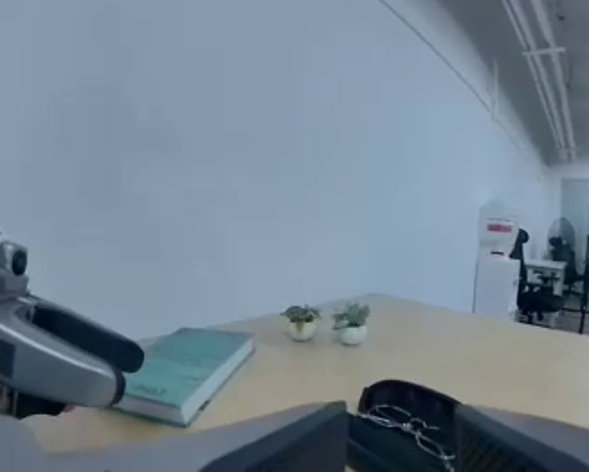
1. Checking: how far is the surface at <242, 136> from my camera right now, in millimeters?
about 823 mm
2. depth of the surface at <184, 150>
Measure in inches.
about 29.2 in
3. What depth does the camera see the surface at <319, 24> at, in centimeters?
about 94.6 cm
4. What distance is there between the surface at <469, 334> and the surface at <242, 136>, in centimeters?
about 83.0 cm
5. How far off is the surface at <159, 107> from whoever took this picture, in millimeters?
about 701 mm
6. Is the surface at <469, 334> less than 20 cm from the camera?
no
